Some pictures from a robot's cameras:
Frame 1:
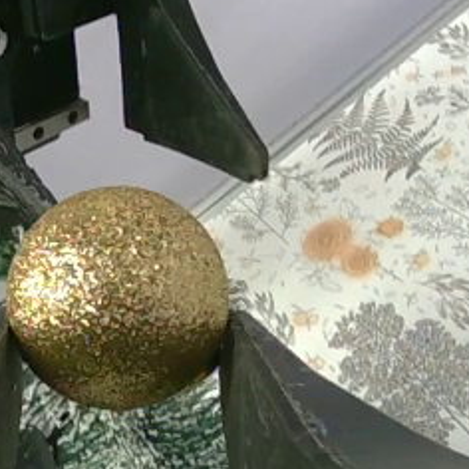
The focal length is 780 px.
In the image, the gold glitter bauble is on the left.
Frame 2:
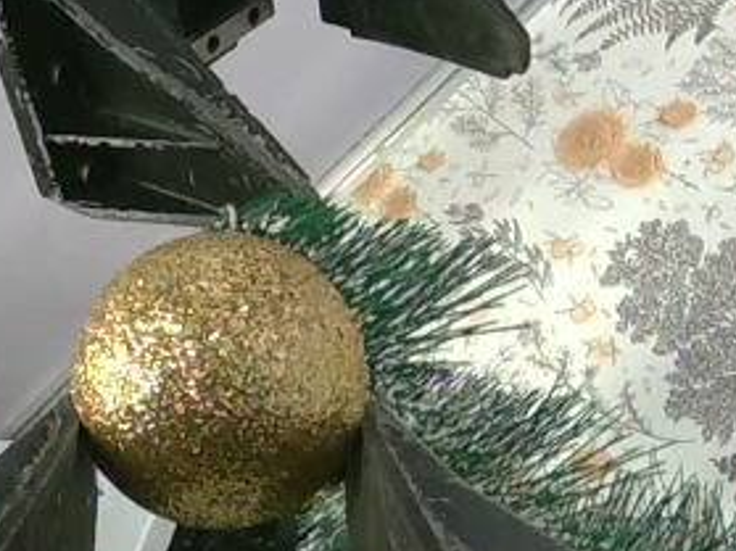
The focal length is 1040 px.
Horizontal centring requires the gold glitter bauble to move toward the right.
